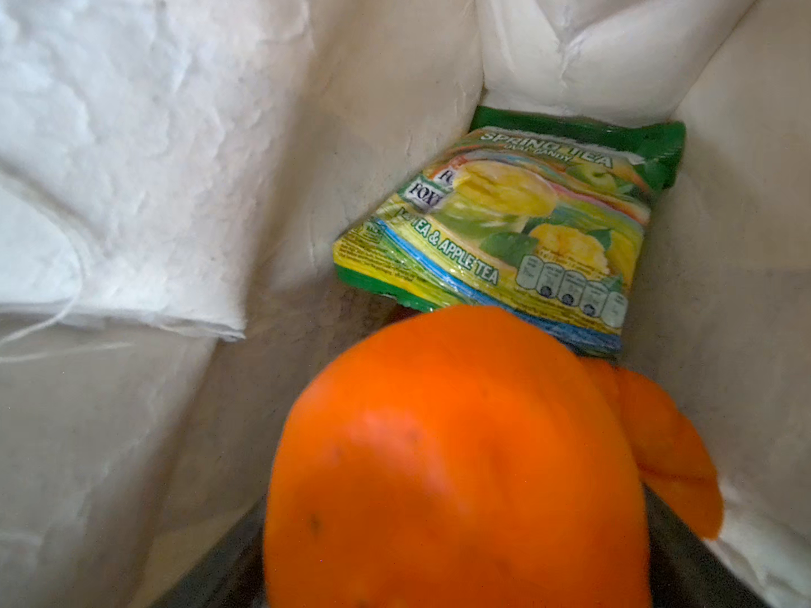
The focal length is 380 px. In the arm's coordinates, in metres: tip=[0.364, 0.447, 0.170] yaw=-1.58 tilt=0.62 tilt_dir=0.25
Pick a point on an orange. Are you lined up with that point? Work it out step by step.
Orange: pixel (457, 460)
Going straight down, the gripper lands at: (454, 483)
Error right in the picture ≈ 0.008 m
Error up in the picture ≈ 0.017 m
Picture right, in the arm's axes = (cos(yaw), sin(yaw)) = (cos(-1.58), sin(-1.58)) = (-0.009, -1.000)
Picture up, in the arm's axes = (-sin(yaw), cos(yaw)) = (1.000, -0.009)
Move = error right * picture right + error up * picture up = 0.008 * (-0.009, -1.000) + 0.017 * (1.000, -0.009) = (0.017, -0.008) m
Goal = tip + move = (0.364, 0.447) + (0.017, -0.008) = (0.381, 0.439) m
Length of the move = sqrt(0.017^2 + (-0.008)^2) = 0.019 m
Lined up (within 0.02 m)? 0.019 < 0.02, so yes
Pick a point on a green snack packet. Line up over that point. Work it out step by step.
Green snack packet: pixel (515, 227)
Going straight down, the gripper lands at: (454, 483)
Error right in the picture ≈ 0.016 m
Error up in the picture ≈ 0.073 m
Picture right, in the arm's axes = (cos(yaw), sin(yaw)) = (cos(-1.58), sin(-1.58)) = (-0.009, -1.000)
Picture up, in the arm's axes = (-sin(yaw), cos(yaw)) = (1.000, -0.009)
Move = error right * picture right + error up * picture up = 0.016 * (-0.009, -1.000) + 0.073 * (1.000, -0.009) = (0.073, -0.017) m
Goal = tip + move = (0.364, 0.447) + (0.073, -0.017) = (0.437, 0.430) m
Length of the move = sqrt(0.073^2 + (-0.017)^2) = 0.075 m
Already lined up (within 0.02 m)? 0.075 >= 0.02, so no
